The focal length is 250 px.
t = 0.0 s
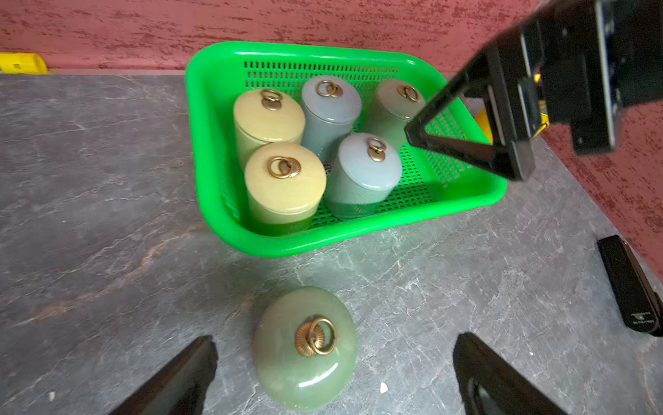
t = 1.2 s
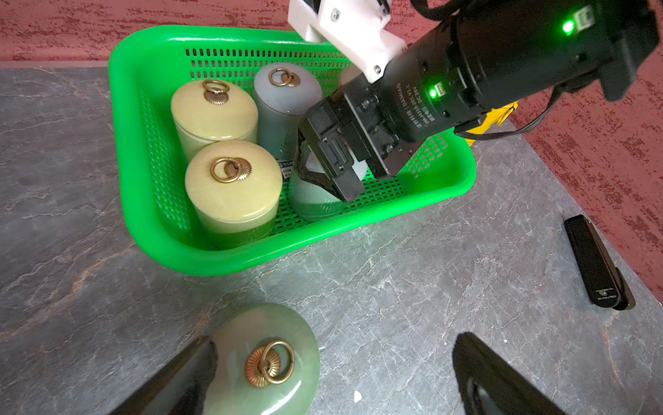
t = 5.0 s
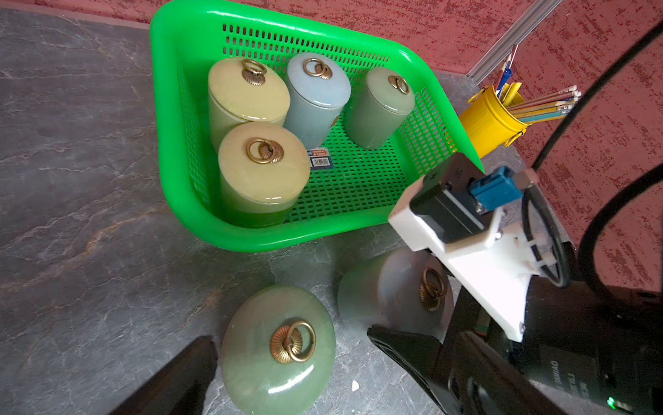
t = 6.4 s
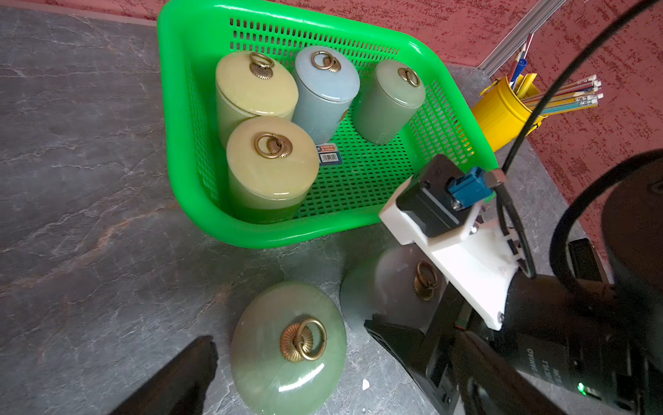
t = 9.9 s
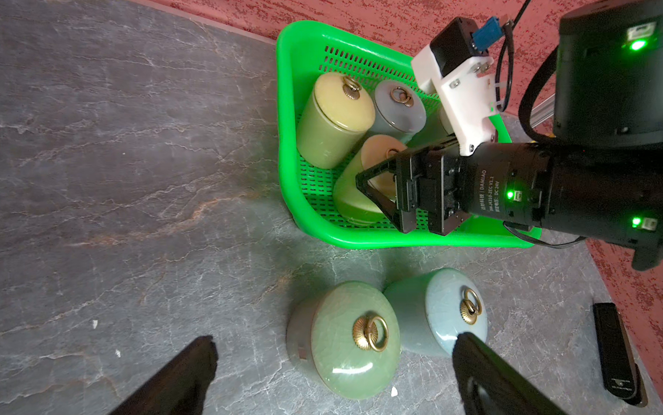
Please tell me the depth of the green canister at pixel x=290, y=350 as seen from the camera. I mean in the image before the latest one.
approximately 0.160 m

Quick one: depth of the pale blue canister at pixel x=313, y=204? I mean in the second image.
approximately 0.280 m

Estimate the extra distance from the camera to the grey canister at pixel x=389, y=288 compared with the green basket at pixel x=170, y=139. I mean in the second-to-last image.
approximately 0.028 m

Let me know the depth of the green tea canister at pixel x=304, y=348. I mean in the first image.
approximately 0.179 m

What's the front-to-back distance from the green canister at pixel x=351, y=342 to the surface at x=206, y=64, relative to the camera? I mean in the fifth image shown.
approximately 0.150 m

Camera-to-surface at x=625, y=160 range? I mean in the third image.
approximately 0.509 m

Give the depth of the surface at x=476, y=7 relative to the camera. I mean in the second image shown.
approximately 0.119 m

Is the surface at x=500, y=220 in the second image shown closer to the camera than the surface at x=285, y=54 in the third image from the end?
no

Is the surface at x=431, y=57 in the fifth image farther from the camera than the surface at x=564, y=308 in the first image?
no

